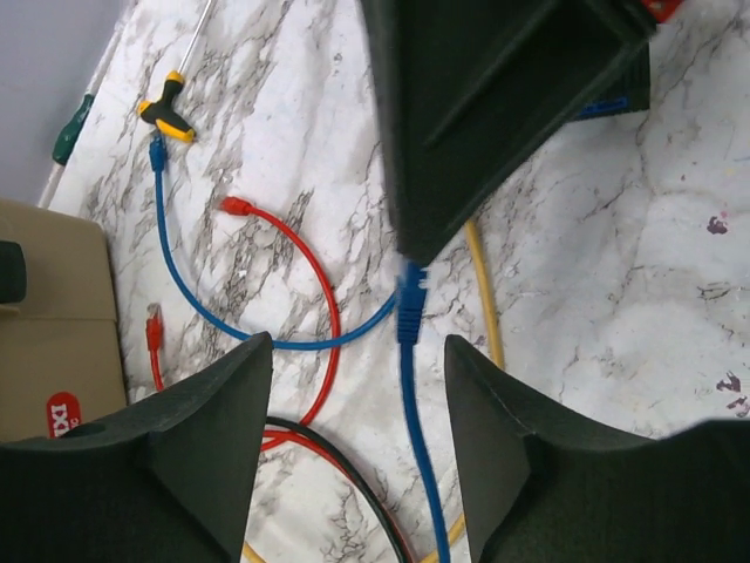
Operator: Where does the yellow-black screwdriver seen at (165, 112) sit, left or right, with respect to the gripper?
Robot: left
Operator: Along the approach axis, how far is the yellow-black screwdriver seen at (165, 112) ahead of the jaws?
Robot: 0.316 metres
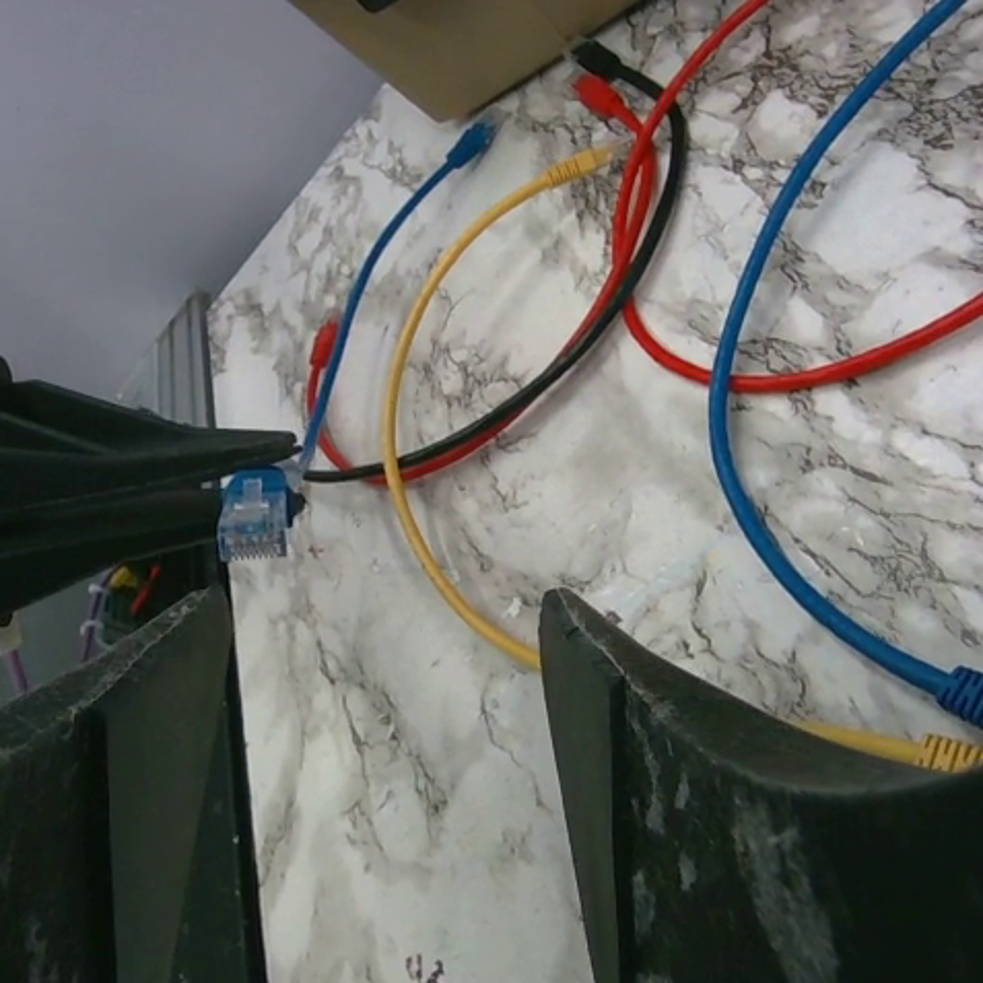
Operator: Where does the plug seen at (252, 516) sit, left or right, with respect to the gripper?
Robot: left
Operator: Along the approach axis, how far is the plug seen at (252, 516) ahead of the jaws?
Robot: 0.014 metres
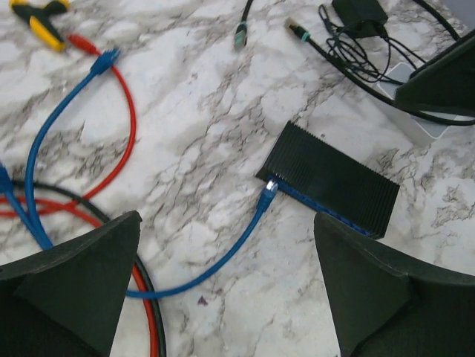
Operator: Where does the white slab seen at (415, 120) sit, left or right, with respect to the gripper?
Robot: right
Operator: Along the approach axis, how far is the white slab seen at (415, 120) ahead of the jaws?
Robot: 0.206 metres
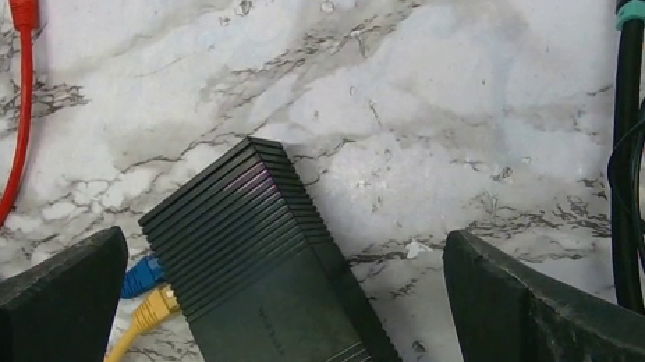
Operator: Where does the blue connector seen at (142, 274) sit, left or right, with respect to the gripper?
Robot: left
Operator: Along the approach axis, how far is the yellow connector seen at (140, 320) ahead of the jaws?
Robot: 0.027 metres
